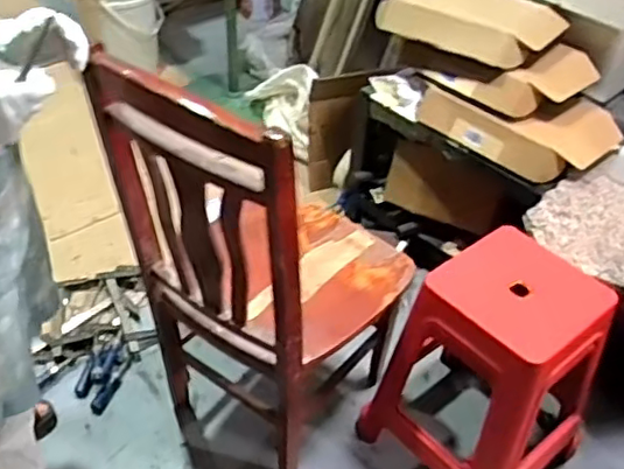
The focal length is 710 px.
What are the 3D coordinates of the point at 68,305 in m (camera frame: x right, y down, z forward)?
(-0.630, 0.183, 1.811)

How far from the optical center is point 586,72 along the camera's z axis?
65.79 inches

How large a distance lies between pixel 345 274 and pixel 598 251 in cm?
51.0

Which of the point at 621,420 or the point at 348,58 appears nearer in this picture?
the point at 621,420

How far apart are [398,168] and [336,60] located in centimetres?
58.4

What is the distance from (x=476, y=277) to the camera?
1327mm

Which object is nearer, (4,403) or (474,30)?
(4,403)

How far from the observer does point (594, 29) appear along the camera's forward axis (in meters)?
1.670

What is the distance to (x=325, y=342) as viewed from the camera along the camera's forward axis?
121.5 centimetres

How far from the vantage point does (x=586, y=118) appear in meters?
1.629

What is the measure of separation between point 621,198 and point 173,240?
0.986 metres

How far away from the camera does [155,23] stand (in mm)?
2602

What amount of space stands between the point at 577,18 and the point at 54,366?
149.1 centimetres

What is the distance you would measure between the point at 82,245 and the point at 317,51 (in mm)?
1055

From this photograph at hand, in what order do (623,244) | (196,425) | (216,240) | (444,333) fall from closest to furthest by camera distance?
(216,240), (444,333), (623,244), (196,425)

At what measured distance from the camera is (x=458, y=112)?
1685mm

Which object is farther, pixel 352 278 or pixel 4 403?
pixel 352 278

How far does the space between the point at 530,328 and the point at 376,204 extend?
2.665 ft

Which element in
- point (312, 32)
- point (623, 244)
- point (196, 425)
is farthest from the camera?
point (312, 32)

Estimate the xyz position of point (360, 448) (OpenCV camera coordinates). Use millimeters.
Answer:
(110, 480, 1558)

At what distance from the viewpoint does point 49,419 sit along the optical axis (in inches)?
61.49

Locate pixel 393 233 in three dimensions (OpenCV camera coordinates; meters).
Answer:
(0.219, -0.001, 1.897)

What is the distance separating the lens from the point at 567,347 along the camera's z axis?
50.32 inches
